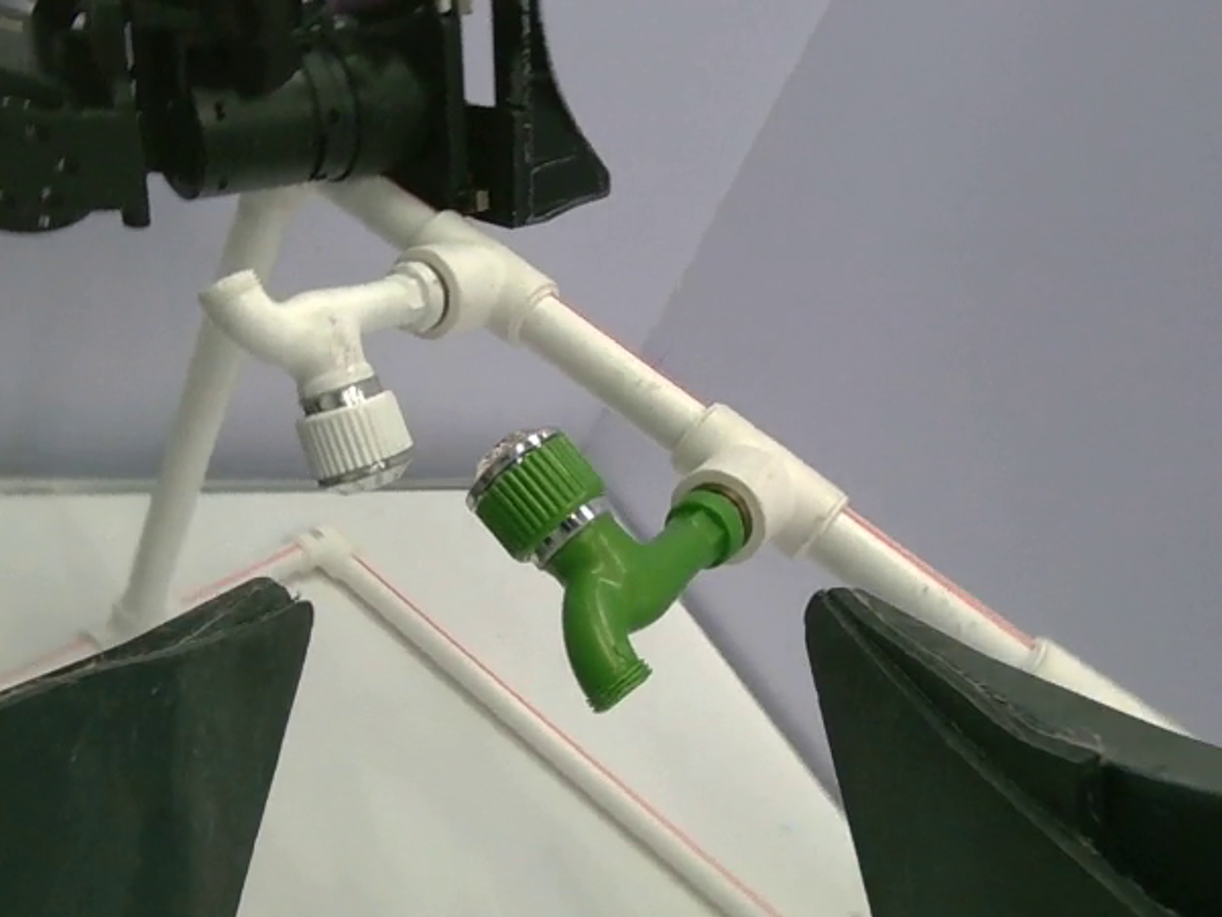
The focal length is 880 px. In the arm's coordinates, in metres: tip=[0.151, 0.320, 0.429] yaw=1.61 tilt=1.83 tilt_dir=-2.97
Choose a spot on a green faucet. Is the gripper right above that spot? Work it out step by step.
Green faucet: pixel (535, 497)
Spot straight below the gripper: below the image
Error right in the image ≈ 0.014 m
Error up in the image ≈ 0.100 m
Image right, in the arm's axes = (cos(yaw), sin(yaw)) = (cos(1.61), sin(1.61)) = (-0.039, 0.999)
Image up, in the arm's axes = (-sin(yaw), cos(yaw)) = (-0.999, -0.039)
Move = error right × image right + error up × image up = 0.014 × (-0.039, 0.999) + 0.100 × (-0.999, -0.039) = (-0.100, 0.010) m
New position = tip + move = (0.151, 0.320) + (-0.100, 0.010) = (0.051, 0.330) m
Distance to move = √((-0.100)² + 0.010²) = 0.100 m
Lined up (within 0.02 m)? 0.100 ≥ 0.02, so no
